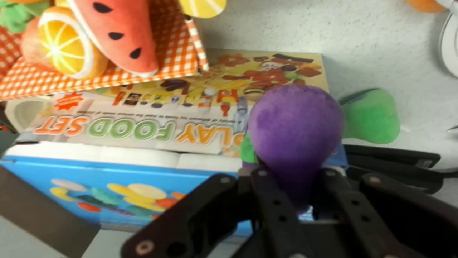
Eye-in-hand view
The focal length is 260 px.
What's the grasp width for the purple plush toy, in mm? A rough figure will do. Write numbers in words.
Forty-three millimetres.

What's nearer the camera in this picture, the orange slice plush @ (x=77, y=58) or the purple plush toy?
The purple plush toy.

